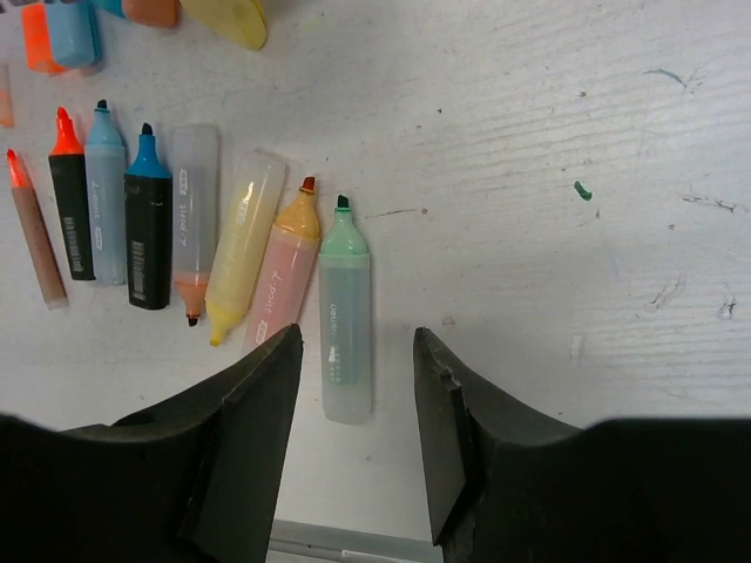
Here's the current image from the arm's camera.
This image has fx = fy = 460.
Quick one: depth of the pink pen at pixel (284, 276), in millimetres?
In this image, the depth of the pink pen at pixel (284, 276) is roughly 212 millimetres.
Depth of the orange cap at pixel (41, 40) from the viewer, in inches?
The orange cap at pixel (41, 40) appears at a camera distance of 10.1 inches.
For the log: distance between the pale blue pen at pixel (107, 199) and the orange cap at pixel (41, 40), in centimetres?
The segment joining the pale blue pen at pixel (107, 199) and the orange cap at pixel (41, 40) has a length of 9.8 centimetres.
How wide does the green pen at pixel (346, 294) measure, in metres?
Edge to edge, the green pen at pixel (346, 294) spans 0.024 metres.
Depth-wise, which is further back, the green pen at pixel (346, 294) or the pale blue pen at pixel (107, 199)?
Of the green pen at pixel (346, 294) and the pale blue pen at pixel (107, 199), the one with the larger depth is the pale blue pen.
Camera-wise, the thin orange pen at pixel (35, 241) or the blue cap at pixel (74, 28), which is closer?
Checking the thin orange pen at pixel (35, 241) against the blue cap at pixel (74, 28), the one with less depth is the blue cap.
